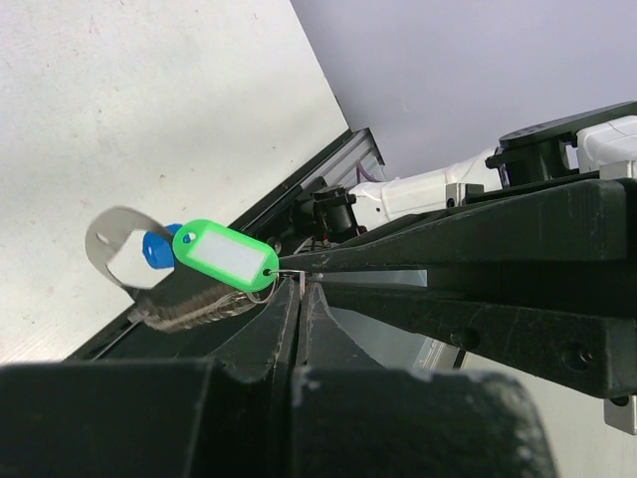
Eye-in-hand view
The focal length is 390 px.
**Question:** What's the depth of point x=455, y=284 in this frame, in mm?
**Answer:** Maybe 153 mm.

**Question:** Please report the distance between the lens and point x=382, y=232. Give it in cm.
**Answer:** The depth is 16.0 cm.

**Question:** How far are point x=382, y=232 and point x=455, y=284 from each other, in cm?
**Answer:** I'd say 3.5 cm.

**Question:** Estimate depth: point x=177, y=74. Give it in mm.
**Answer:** Roughly 535 mm.

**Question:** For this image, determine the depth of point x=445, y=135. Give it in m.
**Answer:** It's about 0.772 m away.

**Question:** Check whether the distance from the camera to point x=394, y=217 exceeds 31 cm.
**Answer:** Yes

